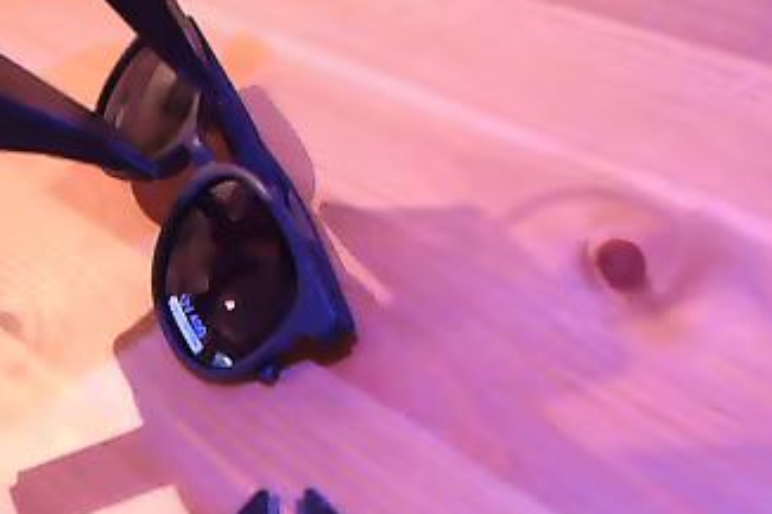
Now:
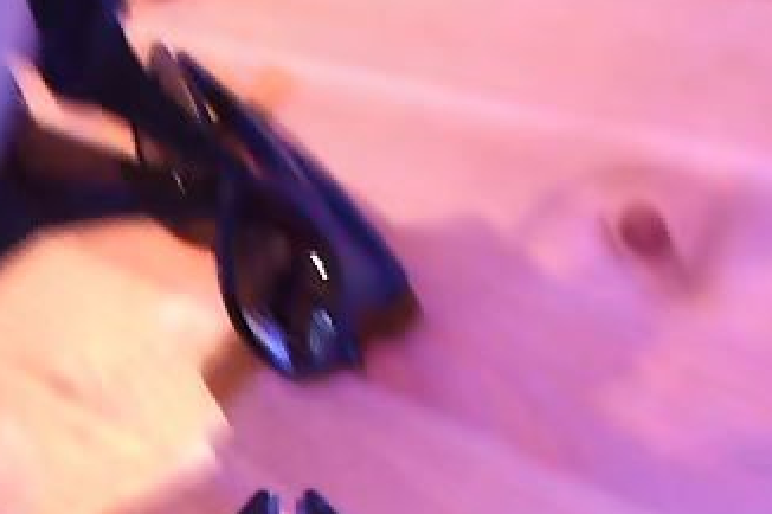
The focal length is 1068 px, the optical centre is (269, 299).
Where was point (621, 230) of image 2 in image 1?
[599, 263]
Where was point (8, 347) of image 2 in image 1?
out of view
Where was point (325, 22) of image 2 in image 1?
[338, 17]
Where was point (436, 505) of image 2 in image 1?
[370, 496]
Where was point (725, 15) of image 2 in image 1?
[732, 76]
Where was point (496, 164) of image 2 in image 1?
[485, 178]
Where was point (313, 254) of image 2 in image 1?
moved
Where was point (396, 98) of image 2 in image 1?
[396, 100]
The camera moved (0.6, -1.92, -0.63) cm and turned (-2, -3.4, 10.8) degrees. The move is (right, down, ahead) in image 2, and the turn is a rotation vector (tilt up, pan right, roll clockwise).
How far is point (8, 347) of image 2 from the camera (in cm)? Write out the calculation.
In image 1: out of view, so can't triangulate
Depth by eye ~ 36.4 cm
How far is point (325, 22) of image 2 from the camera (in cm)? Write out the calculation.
In image 1: (338, 17)
Lens distortion: small
Without the rotation = (338, 17) rotated by (2, 3.4, -10.8) degrees = (344, -38)
Shift in y = -38 - 22 = -60 px
Pixels from centre = -38 - 299 = -337 px
Depth = (focal length * move down - pixels from centre * move ahead) / shift = (1068 * (-1.92) - (-337) * (-0.63)) / (-60) = (-2050.56 - 212.31) / (-60) = -2262.87 / (-60) = 37.7 cm
